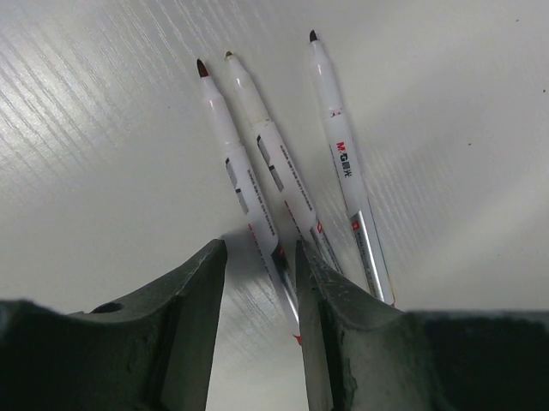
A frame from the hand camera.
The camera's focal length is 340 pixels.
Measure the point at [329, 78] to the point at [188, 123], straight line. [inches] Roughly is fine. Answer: 2in.
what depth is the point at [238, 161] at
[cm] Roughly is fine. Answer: 14cm.
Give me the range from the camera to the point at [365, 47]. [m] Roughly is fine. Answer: 0.13m.
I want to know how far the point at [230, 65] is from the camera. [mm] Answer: 129mm.
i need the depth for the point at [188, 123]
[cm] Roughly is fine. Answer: 13cm.
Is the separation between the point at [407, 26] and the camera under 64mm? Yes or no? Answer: No.
